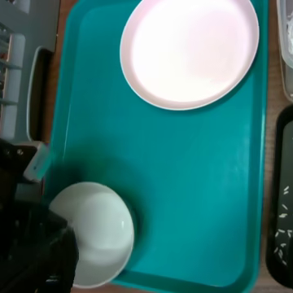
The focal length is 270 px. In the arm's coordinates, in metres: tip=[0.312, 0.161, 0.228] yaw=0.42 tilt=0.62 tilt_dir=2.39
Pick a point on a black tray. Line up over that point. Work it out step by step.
Black tray: pixel (290, 163)
Where the gripper would land: (233, 199)
Offset right in the image ≈ 0.066 m
Offset up in the image ≈ 0.043 m
Image right, in the arm's axes = (cos(yaw), sin(yaw)) = (cos(0.42), sin(0.42)) = (0.913, 0.408)
Image up, in the arm's axes = (-sin(yaw), cos(yaw)) = (-0.408, 0.913)
Move = offset right × image right + offset up × image up = 0.066 × (0.913, 0.408) + 0.043 × (-0.408, 0.913) = (0.043, 0.066) m
Goal = tip + move = (0.312, 0.161) + (0.043, 0.066) = (0.355, 0.227) m
Length of the move = √(0.043² + 0.066²) = 0.079 m
Lined up before moving (within 0.02 m)? 0.079 ≥ 0.02, so no
